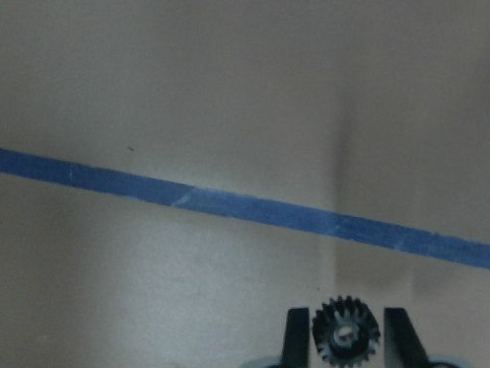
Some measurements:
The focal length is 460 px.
fingers-to-small black toothed bearing gear vertical offset, tool frame:
up: 0.4 centimetres
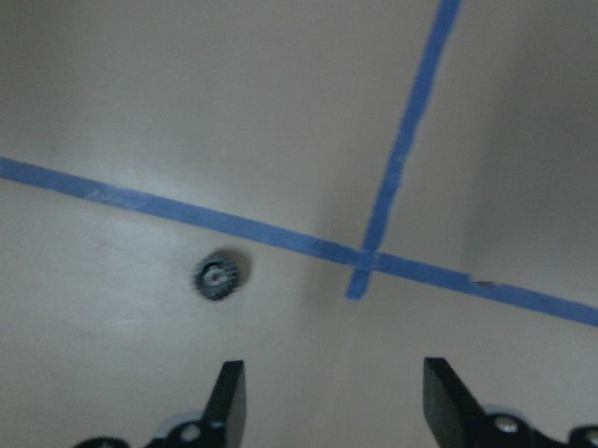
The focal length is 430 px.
fingers-to-small black toothed bearing gear vertical offset, tool frame:
up: 2.6 centimetres
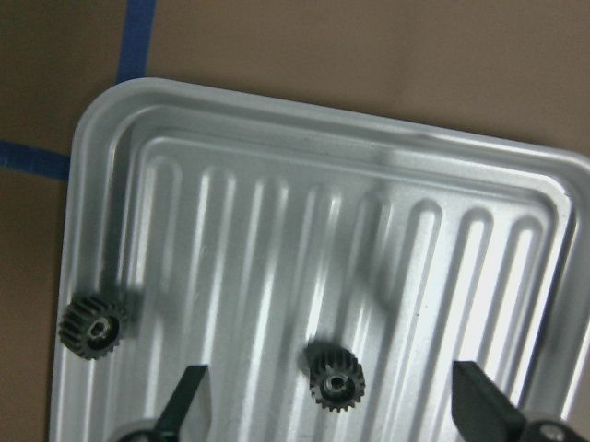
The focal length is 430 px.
fingers-to-small black toothed bearing gear at <93, 324> vertical offset, tool frame:
up: 1.8 centimetres
